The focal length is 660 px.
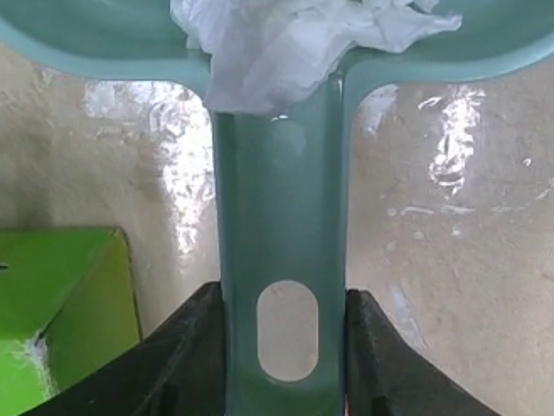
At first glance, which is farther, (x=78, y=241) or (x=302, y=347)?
(x=78, y=241)

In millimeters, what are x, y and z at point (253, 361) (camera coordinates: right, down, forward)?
(-5, 32, 141)

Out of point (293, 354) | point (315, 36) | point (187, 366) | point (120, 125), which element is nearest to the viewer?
point (187, 366)

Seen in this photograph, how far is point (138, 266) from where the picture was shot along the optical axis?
187mm

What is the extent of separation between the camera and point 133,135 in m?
0.17

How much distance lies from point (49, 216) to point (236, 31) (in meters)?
0.09

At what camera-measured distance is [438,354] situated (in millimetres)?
191

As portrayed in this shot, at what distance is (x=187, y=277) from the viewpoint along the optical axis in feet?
0.61

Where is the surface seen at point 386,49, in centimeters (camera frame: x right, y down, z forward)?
(2.1, -3.0, 12.4)

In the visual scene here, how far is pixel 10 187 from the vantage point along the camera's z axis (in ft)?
0.59

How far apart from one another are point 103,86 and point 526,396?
150 millimetres

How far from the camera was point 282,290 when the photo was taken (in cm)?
14.4

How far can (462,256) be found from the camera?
177 millimetres

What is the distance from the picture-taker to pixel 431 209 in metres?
0.17

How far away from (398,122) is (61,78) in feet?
0.28

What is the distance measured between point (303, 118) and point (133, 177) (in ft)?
0.22

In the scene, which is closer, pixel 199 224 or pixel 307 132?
pixel 307 132

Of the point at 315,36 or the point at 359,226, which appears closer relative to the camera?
the point at 315,36

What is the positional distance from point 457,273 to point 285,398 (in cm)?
6.5

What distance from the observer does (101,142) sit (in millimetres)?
172

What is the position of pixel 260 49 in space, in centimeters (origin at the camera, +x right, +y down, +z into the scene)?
(-0.3, -2.9, 12.0)

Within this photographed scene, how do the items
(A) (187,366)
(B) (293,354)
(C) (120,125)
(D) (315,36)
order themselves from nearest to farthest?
(A) (187,366) < (D) (315,36) < (B) (293,354) < (C) (120,125)
